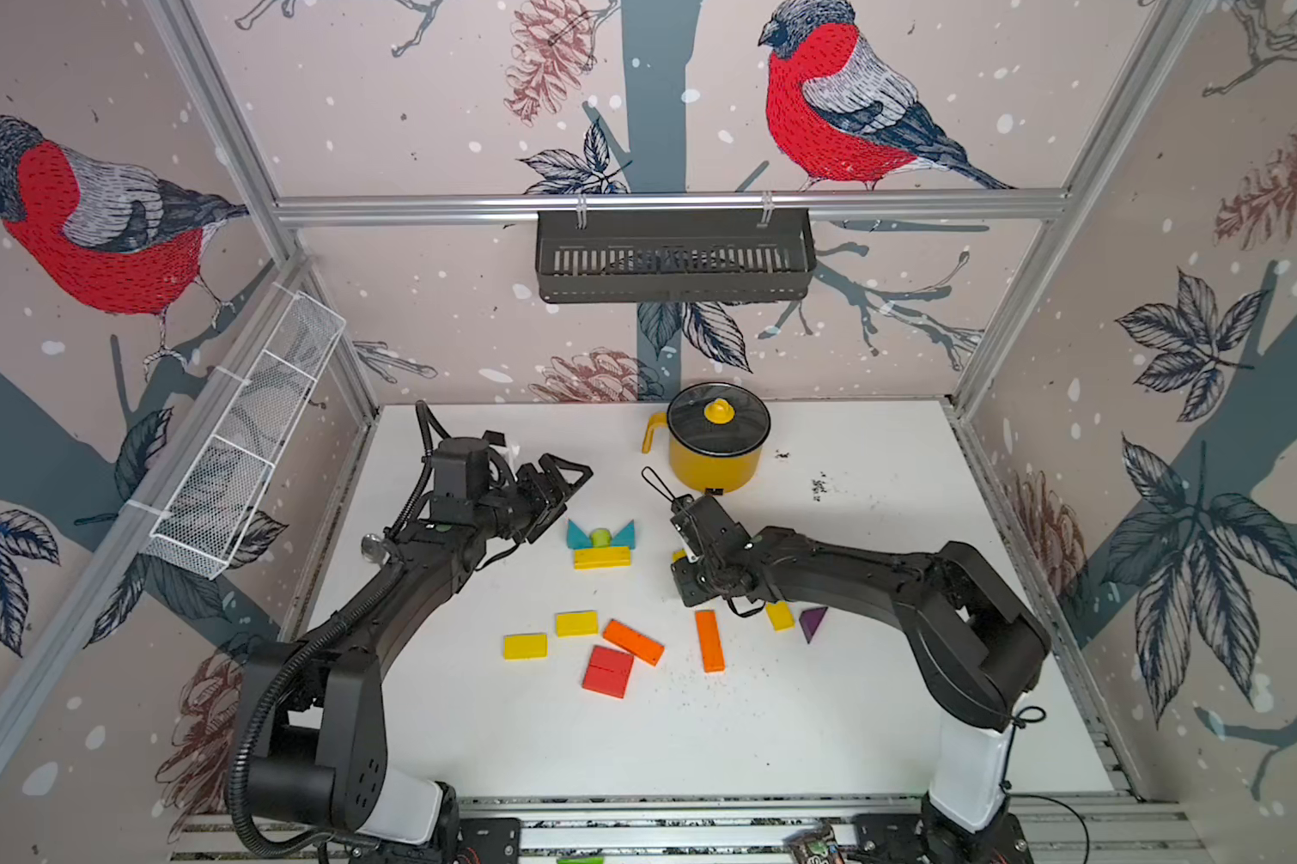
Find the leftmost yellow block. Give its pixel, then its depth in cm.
(516, 646), 91.3 cm
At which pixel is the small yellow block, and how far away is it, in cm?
(585, 626), 92.4 cm
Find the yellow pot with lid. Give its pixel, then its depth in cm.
(716, 433), 106.3 cm
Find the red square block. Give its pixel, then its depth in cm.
(608, 671), 90.7 cm
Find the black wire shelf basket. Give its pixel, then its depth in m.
(631, 255), 1.075 m
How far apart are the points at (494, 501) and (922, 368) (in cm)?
89.6
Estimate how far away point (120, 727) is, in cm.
67.5
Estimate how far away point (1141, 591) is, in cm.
81.6
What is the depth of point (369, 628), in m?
0.503
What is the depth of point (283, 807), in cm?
43.2
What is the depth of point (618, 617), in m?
0.946
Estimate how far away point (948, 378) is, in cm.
122.3
